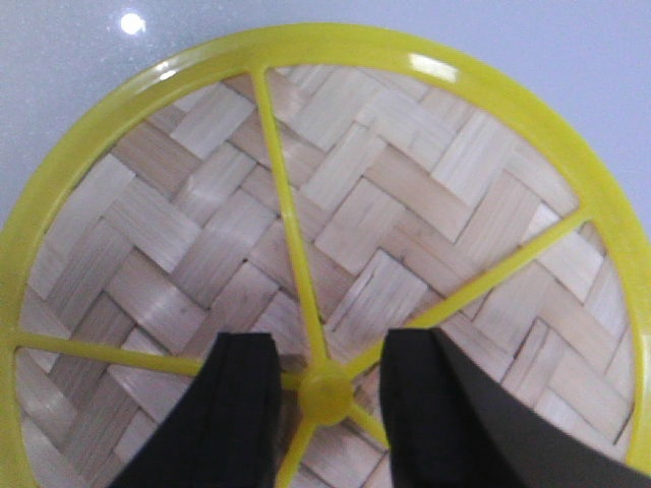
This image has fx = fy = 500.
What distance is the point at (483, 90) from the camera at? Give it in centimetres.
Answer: Looks like 15.8cm.
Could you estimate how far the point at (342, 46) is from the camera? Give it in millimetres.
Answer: About 158mm.
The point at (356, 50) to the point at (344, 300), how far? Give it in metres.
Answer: Best guess: 0.079m.
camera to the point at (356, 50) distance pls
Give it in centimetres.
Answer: It's about 15.8cm away.
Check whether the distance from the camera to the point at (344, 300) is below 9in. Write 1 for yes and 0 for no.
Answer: 1
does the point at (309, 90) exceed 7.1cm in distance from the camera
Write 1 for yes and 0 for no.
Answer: 1
